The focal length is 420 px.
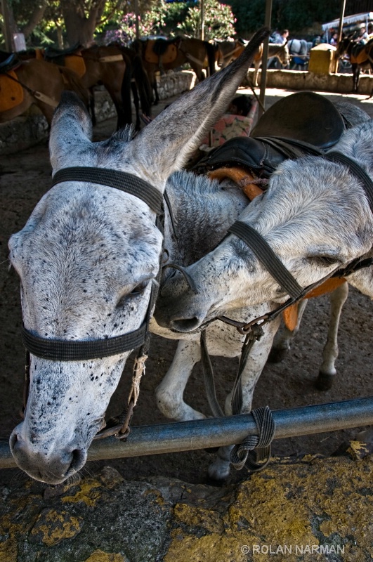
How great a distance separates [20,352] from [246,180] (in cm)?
245

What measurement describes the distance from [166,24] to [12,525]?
36462mm

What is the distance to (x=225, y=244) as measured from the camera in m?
1.61

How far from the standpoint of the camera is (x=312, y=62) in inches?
667

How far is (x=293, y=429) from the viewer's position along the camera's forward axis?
1.65 metres

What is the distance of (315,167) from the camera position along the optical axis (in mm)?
1666

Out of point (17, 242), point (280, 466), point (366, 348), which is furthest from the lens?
point (366, 348)

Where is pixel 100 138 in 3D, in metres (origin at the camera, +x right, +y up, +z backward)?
(-1.91, 3.18, -9.48)

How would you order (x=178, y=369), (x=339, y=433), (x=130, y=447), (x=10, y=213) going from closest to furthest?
(x=130, y=447) → (x=178, y=369) → (x=339, y=433) → (x=10, y=213)

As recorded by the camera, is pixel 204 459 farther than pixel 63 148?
Yes

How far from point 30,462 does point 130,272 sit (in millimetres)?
618

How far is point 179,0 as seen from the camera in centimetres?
2905

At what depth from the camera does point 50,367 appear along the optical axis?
1.21 m

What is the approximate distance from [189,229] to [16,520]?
4.60ft

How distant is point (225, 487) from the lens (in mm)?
2068

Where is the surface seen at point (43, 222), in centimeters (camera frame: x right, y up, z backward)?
(-43, 18, -129)

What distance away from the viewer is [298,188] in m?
1.62

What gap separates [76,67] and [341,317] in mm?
8717

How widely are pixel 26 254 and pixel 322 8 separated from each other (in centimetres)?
3599

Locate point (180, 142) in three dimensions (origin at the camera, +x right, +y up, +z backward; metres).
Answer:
(-0.02, 0.47, -1.45)

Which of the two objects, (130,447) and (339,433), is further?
(339,433)

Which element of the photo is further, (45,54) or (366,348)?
(45,54)

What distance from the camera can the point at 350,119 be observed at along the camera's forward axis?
3.65 metres
